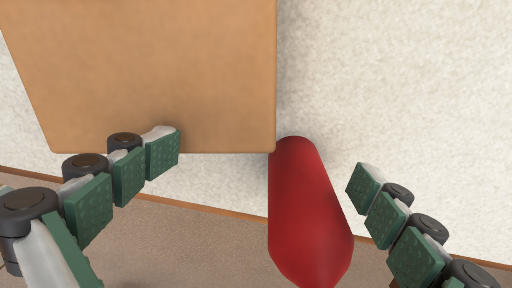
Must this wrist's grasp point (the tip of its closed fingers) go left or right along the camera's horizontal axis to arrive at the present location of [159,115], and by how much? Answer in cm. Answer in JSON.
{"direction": "left", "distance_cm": 5.7}

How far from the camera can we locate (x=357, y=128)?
0.741ft

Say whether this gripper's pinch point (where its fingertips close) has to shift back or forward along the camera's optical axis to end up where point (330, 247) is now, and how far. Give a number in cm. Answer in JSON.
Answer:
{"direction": "back", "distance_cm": 2.7}

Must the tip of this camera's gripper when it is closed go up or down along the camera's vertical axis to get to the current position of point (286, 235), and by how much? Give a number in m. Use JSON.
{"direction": "down", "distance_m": 0.040}

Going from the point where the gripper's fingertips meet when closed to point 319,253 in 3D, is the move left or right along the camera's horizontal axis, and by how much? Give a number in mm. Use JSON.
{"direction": "right", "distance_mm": 28}

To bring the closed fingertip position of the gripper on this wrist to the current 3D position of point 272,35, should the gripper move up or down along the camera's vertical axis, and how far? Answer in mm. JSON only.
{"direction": "up", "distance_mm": 61}

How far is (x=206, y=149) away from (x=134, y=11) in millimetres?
77

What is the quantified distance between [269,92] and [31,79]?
0.128m

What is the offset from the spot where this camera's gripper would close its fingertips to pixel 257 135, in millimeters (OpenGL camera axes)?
(-2, 14, 11)

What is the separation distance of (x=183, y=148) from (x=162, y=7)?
7.3 centimetres

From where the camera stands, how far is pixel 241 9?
0.112 m

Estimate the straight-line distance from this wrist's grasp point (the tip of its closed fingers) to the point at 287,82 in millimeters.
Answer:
92

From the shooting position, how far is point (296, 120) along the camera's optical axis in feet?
0.740

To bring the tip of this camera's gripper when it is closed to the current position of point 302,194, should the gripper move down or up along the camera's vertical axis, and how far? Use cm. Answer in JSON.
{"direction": "down", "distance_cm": 2.1}

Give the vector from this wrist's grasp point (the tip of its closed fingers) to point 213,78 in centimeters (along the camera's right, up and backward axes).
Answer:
(-2.5, 4.3, 2.3)

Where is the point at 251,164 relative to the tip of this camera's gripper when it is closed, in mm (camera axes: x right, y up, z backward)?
(-8, -12, -98)

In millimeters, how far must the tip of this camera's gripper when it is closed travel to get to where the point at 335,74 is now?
110

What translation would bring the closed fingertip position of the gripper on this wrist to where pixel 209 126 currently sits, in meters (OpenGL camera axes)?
(-0.029, 0.019, 0.012)

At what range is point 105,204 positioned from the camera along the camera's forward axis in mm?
91

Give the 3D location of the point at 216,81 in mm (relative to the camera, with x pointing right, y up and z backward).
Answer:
(-21, 33, -126)
